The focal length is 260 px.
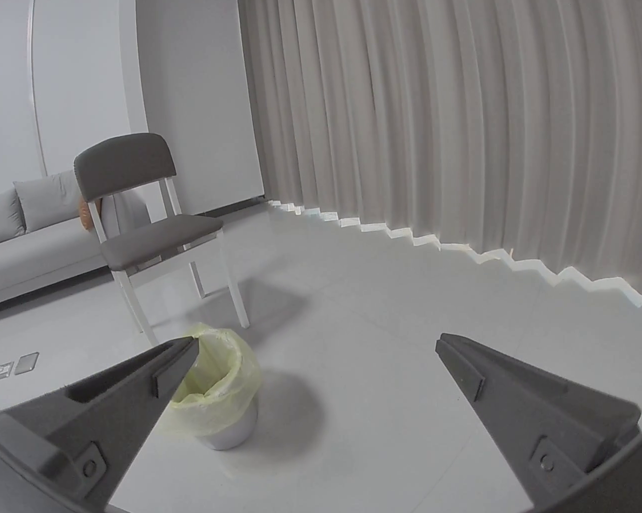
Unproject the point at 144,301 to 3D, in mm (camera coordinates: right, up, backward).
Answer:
(-935, -267, -1232)

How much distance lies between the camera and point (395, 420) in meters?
0.61

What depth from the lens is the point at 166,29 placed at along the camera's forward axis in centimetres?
158.3

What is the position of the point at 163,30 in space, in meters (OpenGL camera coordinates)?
(-1.461, 1.998, -1.573)

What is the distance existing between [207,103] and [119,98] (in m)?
0.98

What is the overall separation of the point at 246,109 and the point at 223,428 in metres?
2.69

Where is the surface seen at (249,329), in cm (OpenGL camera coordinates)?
(-27.7, -28.9, -100.1)

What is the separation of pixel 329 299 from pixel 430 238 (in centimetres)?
74.8

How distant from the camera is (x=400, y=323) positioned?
92.5 cm

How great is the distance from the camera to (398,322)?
3.066 ft

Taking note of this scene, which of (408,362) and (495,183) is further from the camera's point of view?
(495,183)

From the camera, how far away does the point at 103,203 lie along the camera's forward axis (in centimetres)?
128.4

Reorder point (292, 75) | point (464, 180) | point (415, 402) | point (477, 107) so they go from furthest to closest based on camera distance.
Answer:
point (292, 75) > point (464, 180) > point (477, 107) > point (415, 402)

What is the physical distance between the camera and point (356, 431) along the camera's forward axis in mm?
597

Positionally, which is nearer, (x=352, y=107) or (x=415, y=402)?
(x=415, y=402)

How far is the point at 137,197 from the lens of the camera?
1557mm

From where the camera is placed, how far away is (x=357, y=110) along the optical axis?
4.739 feet

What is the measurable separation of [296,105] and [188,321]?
1721 mm

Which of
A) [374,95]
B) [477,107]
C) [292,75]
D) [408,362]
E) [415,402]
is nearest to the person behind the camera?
[415,402]

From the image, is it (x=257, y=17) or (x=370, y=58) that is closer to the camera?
(x=370, y=58)

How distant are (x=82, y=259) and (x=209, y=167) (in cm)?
143.8

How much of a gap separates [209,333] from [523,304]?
1.08 meters

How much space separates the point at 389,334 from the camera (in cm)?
89.1
